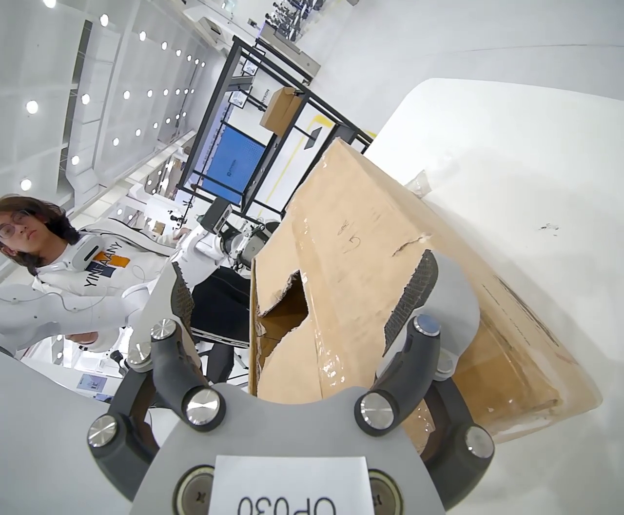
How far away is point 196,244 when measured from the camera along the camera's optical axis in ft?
1.958

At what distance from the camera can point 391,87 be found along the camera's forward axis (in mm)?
1724

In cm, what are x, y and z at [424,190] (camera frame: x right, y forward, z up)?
(19.1, 34.2, 9.0)

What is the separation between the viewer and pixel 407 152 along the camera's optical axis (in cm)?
40.2

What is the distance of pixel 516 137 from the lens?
0.809 feet

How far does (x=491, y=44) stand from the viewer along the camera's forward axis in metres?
1.022

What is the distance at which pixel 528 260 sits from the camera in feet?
0.672

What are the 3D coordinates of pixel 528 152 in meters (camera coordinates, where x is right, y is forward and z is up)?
(0.254, 0.231, 0.108)

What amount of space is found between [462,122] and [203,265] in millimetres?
634

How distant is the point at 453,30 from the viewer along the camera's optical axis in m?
1.291

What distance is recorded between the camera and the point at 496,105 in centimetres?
27.6

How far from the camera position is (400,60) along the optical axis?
68.15 inches

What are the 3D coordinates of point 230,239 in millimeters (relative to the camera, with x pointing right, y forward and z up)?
(-149, 522, 25)
